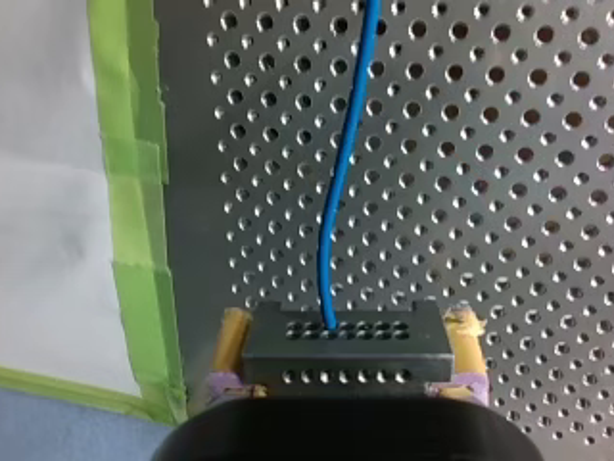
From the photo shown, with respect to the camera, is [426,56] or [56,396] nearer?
[426,56]

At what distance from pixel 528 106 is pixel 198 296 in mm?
244

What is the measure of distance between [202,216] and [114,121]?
0.075m

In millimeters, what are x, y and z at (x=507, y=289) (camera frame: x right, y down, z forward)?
(118, 35, 334)

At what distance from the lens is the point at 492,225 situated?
0.320 m

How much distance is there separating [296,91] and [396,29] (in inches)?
2.50

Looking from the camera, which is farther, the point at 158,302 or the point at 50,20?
the point at 158,302

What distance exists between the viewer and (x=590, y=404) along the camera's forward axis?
0.354m

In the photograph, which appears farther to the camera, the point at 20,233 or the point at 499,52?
the point at 20,233

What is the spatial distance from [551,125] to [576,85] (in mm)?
22

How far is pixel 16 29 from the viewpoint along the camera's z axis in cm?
33.8

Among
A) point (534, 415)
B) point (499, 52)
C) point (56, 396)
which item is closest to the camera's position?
point (499, 52)

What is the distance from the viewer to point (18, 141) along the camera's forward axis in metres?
0.371

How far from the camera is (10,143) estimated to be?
1.226ft

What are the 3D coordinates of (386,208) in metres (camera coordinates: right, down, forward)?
(0.046, -0.013, 0.333)

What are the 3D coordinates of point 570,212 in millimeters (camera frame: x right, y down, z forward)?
(143, -10, 307)

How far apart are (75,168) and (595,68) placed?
0.975 ft

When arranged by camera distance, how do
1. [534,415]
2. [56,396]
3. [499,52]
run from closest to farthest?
[499,52]
[534,415]
[56,396]

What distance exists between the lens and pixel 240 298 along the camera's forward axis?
0.393m

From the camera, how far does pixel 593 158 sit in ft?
0.946

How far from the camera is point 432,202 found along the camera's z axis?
12.75 inches

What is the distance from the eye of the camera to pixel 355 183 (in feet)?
1.090

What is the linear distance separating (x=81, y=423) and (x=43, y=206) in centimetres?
22.5
